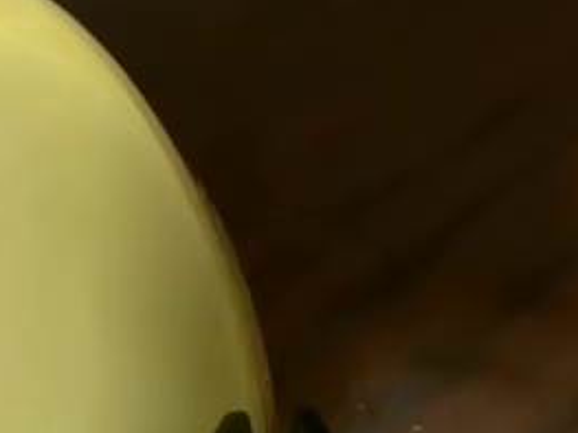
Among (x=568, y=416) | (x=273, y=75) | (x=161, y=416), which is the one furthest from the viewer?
(x=273, y=75)

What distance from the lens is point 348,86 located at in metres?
0.16

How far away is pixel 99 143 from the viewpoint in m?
0.11

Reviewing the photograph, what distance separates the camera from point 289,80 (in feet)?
0.53

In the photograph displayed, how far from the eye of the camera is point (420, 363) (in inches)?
5.84

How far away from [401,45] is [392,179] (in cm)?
3.0

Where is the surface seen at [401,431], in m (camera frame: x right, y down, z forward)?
(0.023, 0.044, 0.148)

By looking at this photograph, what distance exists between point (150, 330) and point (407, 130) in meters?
0.08

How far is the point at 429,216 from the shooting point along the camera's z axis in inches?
5.94

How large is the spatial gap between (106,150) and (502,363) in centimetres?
8.9

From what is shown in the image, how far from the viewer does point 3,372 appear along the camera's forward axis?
0.372ft

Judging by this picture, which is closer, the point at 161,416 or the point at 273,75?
the point at 161,416

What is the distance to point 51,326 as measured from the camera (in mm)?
110

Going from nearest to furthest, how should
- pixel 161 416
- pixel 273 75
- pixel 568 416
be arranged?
pixel 161 416 < pixel 568 416 < pixel 273 75

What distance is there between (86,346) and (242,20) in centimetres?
8.9

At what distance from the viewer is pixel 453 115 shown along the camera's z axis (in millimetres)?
152

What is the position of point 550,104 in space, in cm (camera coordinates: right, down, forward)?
(5.4, -2.3, 14.8)

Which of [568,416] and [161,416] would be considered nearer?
[161,416]

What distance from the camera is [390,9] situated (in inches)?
6.19

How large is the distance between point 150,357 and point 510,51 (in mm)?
98

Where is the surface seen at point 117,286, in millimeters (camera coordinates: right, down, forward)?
(-26, 11, 107)

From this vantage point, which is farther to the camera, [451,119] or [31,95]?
[451,119]
